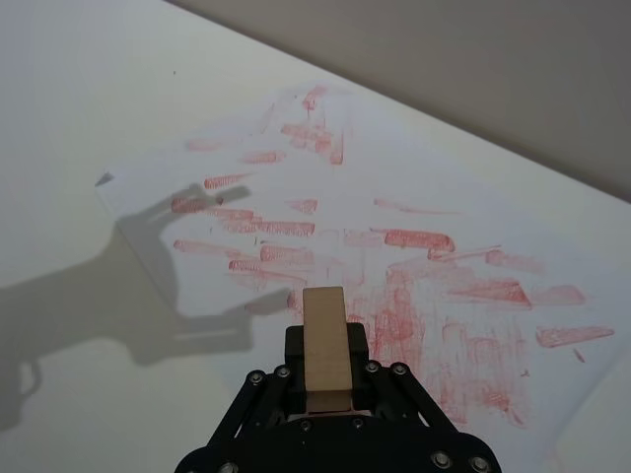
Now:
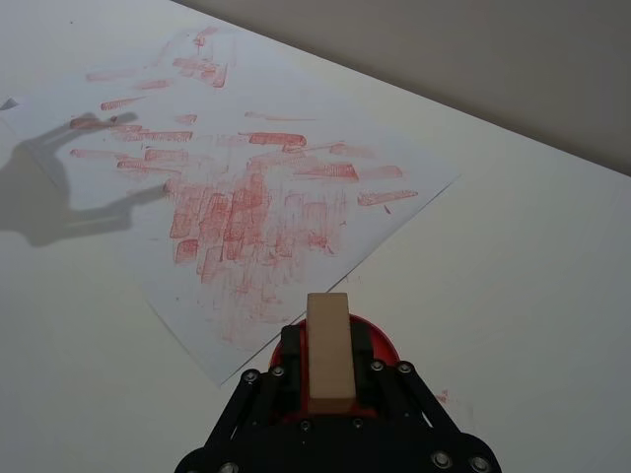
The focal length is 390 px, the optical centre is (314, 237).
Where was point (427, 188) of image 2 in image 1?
[625, 324]
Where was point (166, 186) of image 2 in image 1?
[290, 300]
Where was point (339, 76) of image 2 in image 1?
[481, 155]
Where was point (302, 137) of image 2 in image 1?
[448, 238]
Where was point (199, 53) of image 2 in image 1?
[310, 119]
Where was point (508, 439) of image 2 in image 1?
out of view
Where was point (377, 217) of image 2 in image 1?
[565, 364]
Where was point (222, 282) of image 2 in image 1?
hidden
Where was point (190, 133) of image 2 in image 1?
[312, 225]
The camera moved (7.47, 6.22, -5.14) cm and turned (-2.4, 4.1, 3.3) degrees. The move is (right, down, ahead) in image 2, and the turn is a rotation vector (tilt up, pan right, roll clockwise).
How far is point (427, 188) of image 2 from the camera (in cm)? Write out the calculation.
In image 1: (625, 324)
Lens distortion: small
Corrected for the turn = (625, 324) rotated by (2.4, -4.1, -3.3) degrees = (583, 287)
Parallax in x = 583 − 427 = 156 px
Pixels from centre = 583 − 314 = 269 px
Depth = (focal length × move right − pixels from centre × move ahead) ÷ parallax = (390 × 7.47 − 269 × (-5.14)) ÷ 156 = (2913.3 − (-1382.66)) ÷ 156 = 4295.96 ÷ 156 = 27.5 cm
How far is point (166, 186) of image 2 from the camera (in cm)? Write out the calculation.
In image 1: (290, 300)
Lens distortion: small
Corrected for the turn = (290, 300) rotated by (2.4, -4.1, -3.3) degrees = (265, 286)
Parallax in y = 286 − 186 = 100 px
Pixels from centre = 286 − 237 = 49 px
Depth = (focal length × move down − pixels from centre × move ahead) ÷ parallax = (390 × 6.22 − 49 × (-5.14)) ÷ 100 = (2425.8 − (-251.86)) ÷ 100 = 2677.66 ÷ 100 = 26.8 cm
